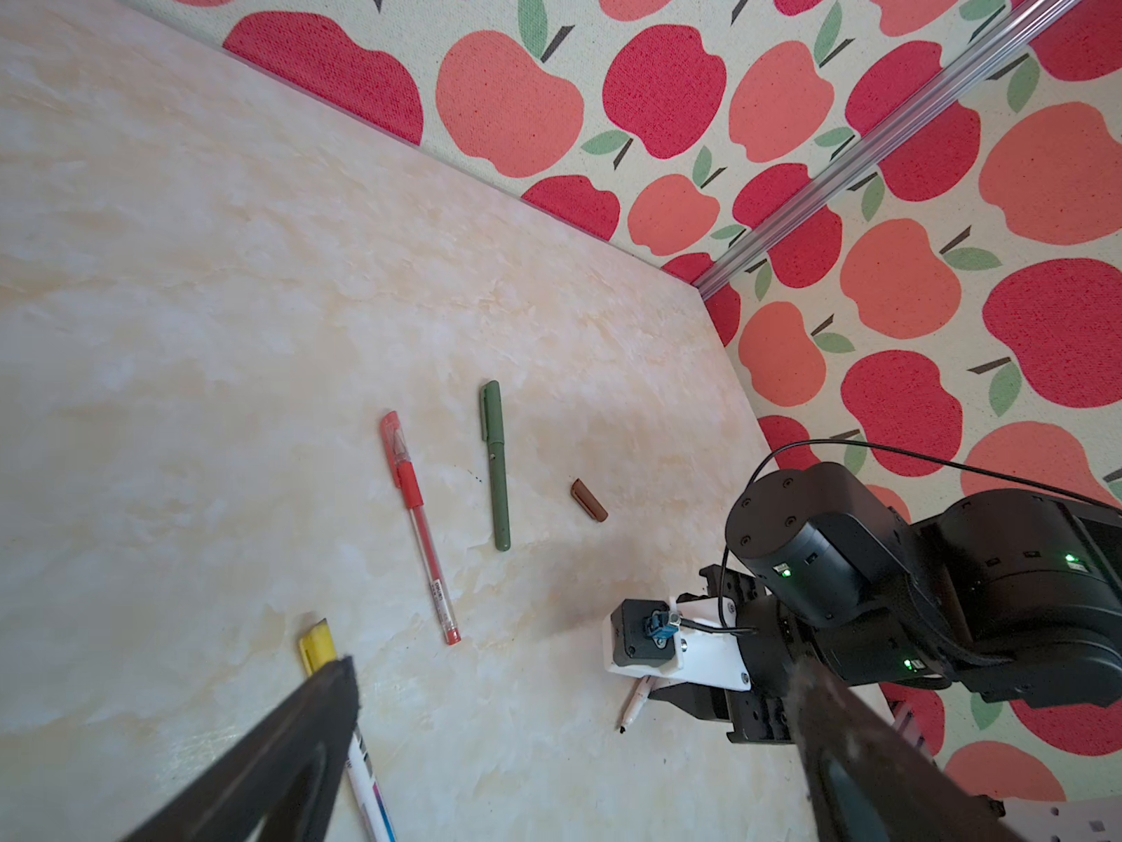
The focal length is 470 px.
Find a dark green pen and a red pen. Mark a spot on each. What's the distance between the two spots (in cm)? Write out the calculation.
Dark green pen: pixel (491, 396), depth ≈ 40.1 cm
Red pen: pixel (393, 433), depth ≈ 32.6 cm
Difference in the image plane ≈ 6.1 cm
Depth difference = 40.1 − 32.6 = 7.5 cm
Distance = √(difference in the image plane² + depth difference²) = √(6.1² + 7.5²) = 9.7 cm
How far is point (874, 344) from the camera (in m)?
0.759
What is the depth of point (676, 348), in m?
0.727
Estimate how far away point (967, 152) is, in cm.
69.4
